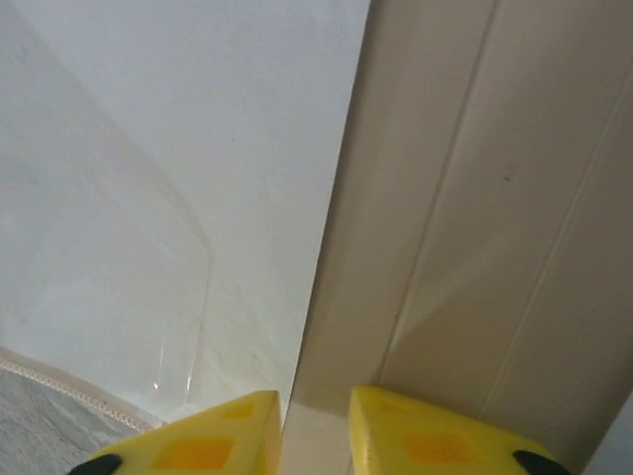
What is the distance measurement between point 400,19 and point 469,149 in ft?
0.078

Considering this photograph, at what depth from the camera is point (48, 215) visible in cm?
11.7

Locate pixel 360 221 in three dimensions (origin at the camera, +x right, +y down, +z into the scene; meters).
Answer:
(0.008, -0.003, 0.081)

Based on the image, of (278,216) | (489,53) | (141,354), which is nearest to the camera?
(489,53)

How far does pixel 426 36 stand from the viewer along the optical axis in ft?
0.225

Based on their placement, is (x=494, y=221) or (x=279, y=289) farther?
(x=279, y=289)

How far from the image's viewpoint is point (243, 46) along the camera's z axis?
8.2 centimetres

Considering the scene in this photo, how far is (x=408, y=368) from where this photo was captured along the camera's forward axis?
84 mm

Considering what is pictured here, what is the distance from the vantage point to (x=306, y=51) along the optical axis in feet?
0.253

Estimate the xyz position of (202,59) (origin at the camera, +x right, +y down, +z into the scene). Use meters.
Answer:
(-0.023, -0.036, 0.086)

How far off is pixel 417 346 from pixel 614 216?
0.040m

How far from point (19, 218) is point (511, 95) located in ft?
0.432

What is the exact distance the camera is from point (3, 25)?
10.6 centimetres

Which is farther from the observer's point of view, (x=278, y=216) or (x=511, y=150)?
(x=278, y=216)

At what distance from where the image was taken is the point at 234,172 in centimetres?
8.9

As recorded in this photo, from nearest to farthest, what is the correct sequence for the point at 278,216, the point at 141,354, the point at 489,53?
the point at 489,53 → the point at 278,216 → the point at 141,354

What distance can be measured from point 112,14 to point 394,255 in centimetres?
7.9

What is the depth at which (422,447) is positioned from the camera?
0.231ft

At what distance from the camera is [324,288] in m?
0.087

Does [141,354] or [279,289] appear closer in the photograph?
[279,289]

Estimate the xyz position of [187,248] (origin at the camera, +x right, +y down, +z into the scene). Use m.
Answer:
(-0.030, 0.003, 0.100)

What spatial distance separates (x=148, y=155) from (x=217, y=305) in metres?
0.038

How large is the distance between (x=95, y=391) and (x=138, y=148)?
0.263 feet
